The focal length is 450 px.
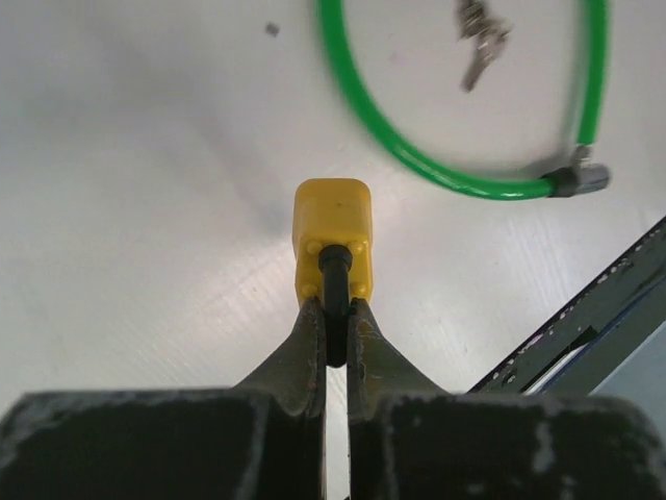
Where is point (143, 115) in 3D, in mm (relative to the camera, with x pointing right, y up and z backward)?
(-85, 60, -201)

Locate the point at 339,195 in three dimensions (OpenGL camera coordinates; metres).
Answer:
(0.002, 0.019, -0.157)

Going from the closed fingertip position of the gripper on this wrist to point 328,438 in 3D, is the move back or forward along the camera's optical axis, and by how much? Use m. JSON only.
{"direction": "back", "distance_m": 0.075}

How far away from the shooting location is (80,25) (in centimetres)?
18.2

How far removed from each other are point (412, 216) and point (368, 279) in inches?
5.50

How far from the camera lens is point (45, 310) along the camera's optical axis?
21.0cm

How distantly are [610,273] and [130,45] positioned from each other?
40.4 cm

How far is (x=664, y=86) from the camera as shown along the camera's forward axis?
343 mm

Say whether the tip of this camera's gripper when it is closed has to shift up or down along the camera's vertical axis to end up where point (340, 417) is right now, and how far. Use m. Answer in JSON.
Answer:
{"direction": "down", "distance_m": 0.018}

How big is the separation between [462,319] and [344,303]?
0.222 meters

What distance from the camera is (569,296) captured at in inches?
14.88

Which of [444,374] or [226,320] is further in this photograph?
[444,374]

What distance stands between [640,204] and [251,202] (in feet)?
1.127

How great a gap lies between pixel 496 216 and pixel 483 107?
0.076 meters

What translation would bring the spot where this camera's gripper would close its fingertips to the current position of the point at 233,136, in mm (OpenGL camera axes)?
(-51, 74, -71)

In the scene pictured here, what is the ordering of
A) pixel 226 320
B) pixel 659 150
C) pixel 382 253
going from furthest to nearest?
pixel 659 150
pixel 382 253
pixel 226 320

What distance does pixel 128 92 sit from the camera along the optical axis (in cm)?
19.6

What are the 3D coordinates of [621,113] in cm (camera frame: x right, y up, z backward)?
(22.0, 10.4, -33.2)

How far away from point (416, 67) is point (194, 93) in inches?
4.82

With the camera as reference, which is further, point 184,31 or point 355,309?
point 184,31

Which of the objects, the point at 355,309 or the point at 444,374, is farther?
the point at 444,374

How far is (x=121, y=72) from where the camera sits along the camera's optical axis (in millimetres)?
193

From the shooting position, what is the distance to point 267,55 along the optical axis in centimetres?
21.5

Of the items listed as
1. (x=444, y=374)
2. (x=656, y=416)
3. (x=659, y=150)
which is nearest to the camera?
(x=444, y=374)

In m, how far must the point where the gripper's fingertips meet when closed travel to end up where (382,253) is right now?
0.135

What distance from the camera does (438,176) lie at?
259 millimetres

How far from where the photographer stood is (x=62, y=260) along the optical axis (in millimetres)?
207
